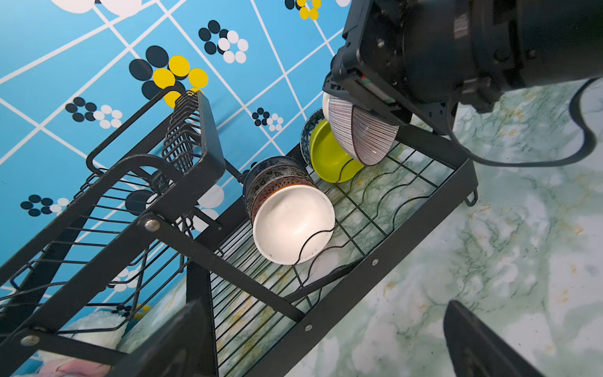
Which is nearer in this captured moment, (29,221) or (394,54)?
(394,54)

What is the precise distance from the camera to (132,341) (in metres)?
0.530

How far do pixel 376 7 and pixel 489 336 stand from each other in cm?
13.8

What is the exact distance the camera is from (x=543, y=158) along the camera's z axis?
276mm

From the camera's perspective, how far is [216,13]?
43.4cm

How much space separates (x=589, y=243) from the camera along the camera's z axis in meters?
0.214

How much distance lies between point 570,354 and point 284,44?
1.861 ft

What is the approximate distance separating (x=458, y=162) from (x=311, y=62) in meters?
0.377

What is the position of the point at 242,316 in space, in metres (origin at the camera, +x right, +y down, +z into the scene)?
(-0.088, 0.183, 0.397)

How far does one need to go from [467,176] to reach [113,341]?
66.2cm

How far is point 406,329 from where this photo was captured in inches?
10.44

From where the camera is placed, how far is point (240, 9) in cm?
44.6

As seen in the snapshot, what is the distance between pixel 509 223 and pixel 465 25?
25.0 cm

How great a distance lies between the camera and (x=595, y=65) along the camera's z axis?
78 mm

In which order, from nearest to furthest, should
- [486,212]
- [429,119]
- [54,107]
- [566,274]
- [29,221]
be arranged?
1. [429,119]
2. [566,274]
3. [486,212]
4. [54,107]
5. [29,221]

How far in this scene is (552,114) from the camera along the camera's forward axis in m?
0.298

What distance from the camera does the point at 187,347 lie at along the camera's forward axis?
9.3 cm

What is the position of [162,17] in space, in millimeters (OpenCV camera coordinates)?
(-228, -266, 410)

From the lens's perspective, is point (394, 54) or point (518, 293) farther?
point (518, 293)

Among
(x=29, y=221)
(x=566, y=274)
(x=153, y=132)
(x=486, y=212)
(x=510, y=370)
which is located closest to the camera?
(x=510, y=370)

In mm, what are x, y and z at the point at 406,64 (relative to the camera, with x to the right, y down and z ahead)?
(58, -64, 129)

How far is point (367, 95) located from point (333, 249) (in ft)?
0.885

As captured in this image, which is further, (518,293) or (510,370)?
(518,293)
